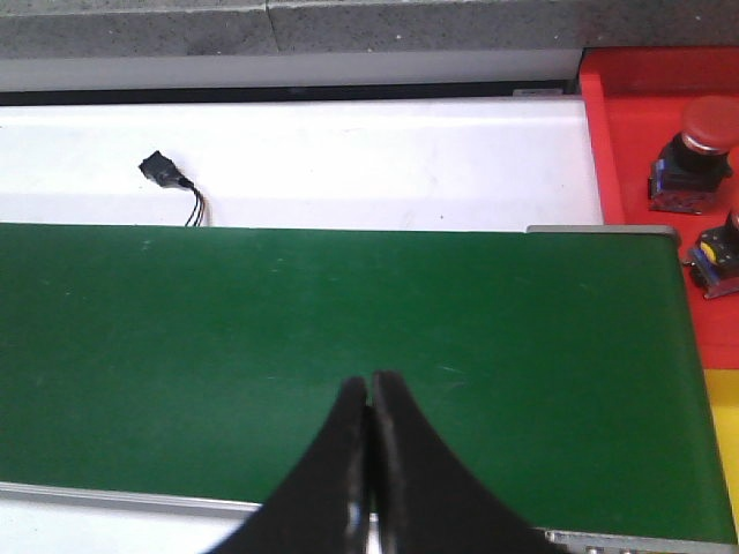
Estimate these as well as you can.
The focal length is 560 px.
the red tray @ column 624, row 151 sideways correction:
right: 182 mm
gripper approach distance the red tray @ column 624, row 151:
306 mm
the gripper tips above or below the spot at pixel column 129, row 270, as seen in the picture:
below
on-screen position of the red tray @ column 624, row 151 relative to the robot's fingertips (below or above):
above
